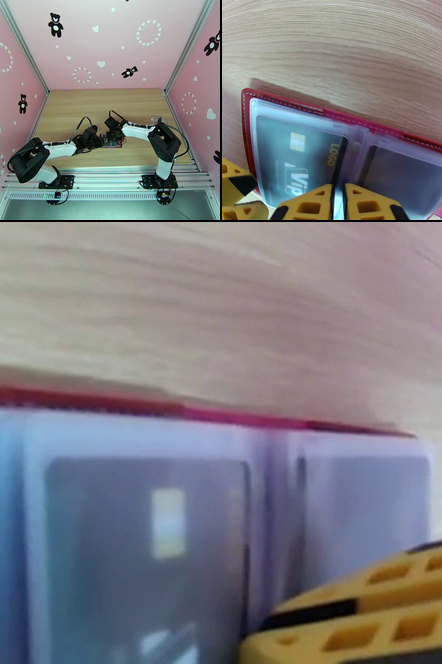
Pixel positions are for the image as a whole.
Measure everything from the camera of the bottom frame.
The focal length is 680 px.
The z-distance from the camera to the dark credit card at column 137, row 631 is 102 millimetres.
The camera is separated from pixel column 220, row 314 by 138 millimetres.
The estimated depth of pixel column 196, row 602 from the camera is 114 millimetres.
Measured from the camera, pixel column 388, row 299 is 200 millimetres away.
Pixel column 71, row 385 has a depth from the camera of 109 millimetres.
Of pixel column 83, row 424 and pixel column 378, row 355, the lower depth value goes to pixel column 83, row 424.
